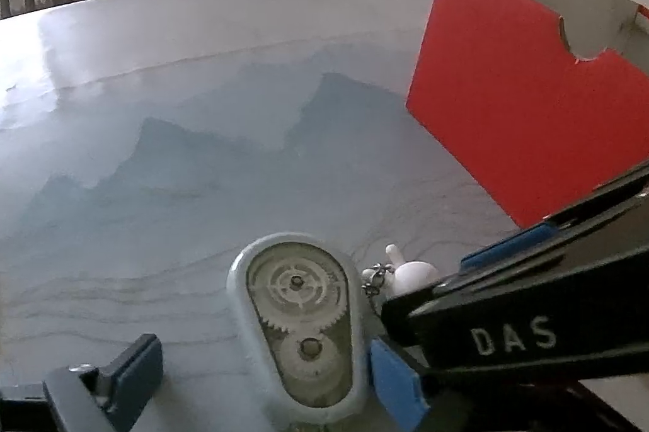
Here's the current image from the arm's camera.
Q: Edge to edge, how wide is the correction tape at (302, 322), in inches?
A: Maybe 1.7 inches.
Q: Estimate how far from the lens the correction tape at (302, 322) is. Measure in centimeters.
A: Its depth is about 15.6 centimeters.
